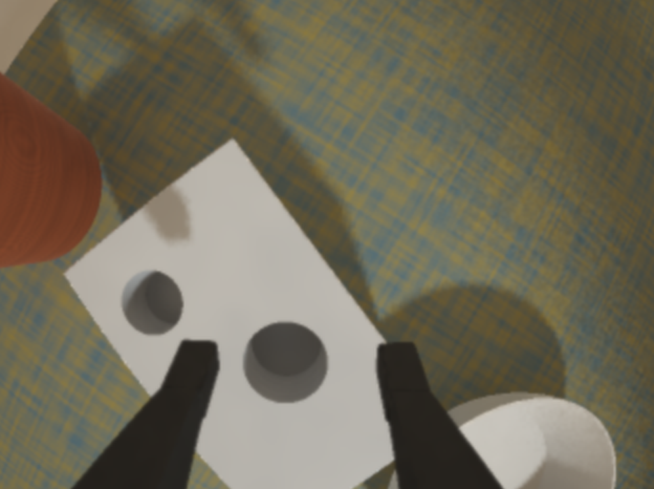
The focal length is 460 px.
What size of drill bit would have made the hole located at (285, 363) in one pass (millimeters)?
about 22 millimeters
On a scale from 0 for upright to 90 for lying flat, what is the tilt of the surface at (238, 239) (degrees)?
about 90 deg
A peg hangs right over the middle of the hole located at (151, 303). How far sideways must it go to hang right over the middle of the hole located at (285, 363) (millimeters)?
about 38 millimeters
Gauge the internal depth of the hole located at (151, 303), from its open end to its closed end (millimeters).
about 21 millimeters
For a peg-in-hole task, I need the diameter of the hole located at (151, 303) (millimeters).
about 17 millimeters
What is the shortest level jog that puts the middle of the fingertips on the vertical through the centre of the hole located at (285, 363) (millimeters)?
about 9 millimeters
